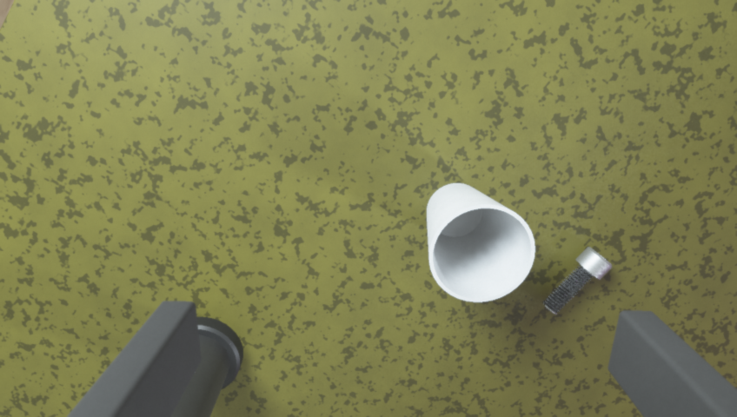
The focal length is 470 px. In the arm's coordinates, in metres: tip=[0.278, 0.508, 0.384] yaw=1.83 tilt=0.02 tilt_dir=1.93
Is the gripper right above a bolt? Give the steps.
Bolt: at (577, 279)
Going straight down, the gripper lands at: (370, 120)
Offset right in the picture ≈ 0.221 m
Offset up in the picture ≈ -0.161 m
Picture right, in the arm's axes = (cos(yaw), sin(yaw)) = (cos(1.83), sin(1.83)) = (-0.256, 0.967)
Picture up, in the arm's axes = (-sin(yaw), cos(yaw)) = (-0.967, -0.256)
Move = offset right × picture right + offset up × picture up = 0.221 × (-0.256, 0.967) + (-0.161) × (-0.967, -0.256) = (0.099, 0.255) m
Goal = tip + move = (0.278, 0.508) + (0.099, 0.255) = (0.377, 0.763) m
Distance to move = √(0.099² + 0.255²) = 0.274 m
Lined up (within 0.02 m)? 0.274 ≥ 0.02, so no
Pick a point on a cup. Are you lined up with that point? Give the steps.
Cup: at (476, 244)
Going straight down, the gripper lands at: (370, 120)
Offset right in the picture ≈ 0.108 m
Offset up in the picture ≈ -0.119 m
Picture right, in the arm's axes = (cos(yaw), sin(yaw)) = (cos(1.83), sin(1.83)) = (-0.256, 0.967)
Picture up, in the arm's axes = (-sin(yaw), cos(yaw)) = (-0.967, -0.256)
Move = offset right × picture right + offset up × picture up = 0.108 × (-0.256, 0.967) + (-0.119) × (-0.967, -0.256) = (0.087, 0.135) m
Goal = tip + move = (0.278, 0.508) + (0.087, 0.135) = (0.365, 0.643) m
Distance to move = √(0.087² + 0.135²) = 0.161 m
Lined up (within 0.02 m)? 0.161 ≥ 0.02, so no
